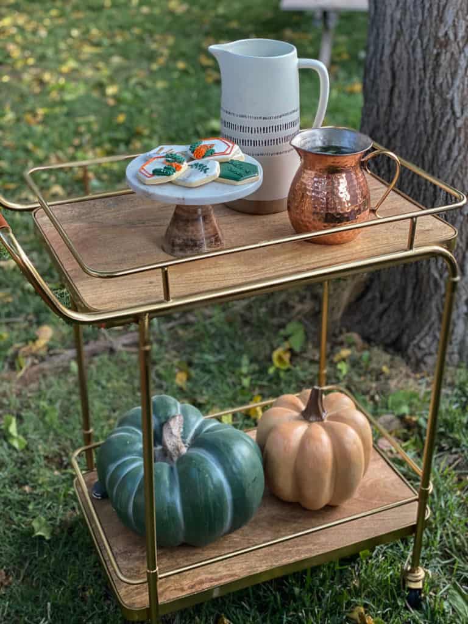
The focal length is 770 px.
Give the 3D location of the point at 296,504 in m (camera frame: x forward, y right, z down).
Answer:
(1.61, 0.13, 0.40)

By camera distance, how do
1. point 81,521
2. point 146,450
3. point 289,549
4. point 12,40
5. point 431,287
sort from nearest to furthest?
point 146,450 → point 289,549 → point 81,521 → point 431,287 → point 12,40

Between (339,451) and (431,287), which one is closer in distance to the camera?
(339,451)

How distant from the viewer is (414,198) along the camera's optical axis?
2023mm

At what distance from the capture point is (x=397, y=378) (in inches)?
88.1

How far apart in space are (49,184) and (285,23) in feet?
8.27

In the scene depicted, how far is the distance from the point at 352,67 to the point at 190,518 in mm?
3464

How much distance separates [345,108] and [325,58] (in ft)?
1.22

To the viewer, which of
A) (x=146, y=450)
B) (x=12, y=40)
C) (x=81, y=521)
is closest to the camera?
(x=146, y=450)

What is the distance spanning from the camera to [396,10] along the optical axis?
1910 millimetres

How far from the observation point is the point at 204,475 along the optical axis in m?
1.40

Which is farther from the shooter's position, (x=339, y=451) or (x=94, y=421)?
(x=94, y=421)

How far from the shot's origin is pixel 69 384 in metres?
2.25

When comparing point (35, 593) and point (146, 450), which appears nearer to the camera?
point (146, 450)

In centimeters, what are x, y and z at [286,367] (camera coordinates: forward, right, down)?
(227, 15, 17)

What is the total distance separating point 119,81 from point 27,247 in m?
1.84

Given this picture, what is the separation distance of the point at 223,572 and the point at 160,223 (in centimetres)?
66

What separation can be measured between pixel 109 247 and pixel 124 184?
2011 millimetres

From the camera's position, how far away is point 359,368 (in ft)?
7.46

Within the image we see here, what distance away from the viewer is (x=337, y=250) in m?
1.25

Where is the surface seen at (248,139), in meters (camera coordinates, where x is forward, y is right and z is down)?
(1.35, 0.03, -0.30)

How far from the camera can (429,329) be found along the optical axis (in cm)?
222

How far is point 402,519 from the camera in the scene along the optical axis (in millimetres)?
1578
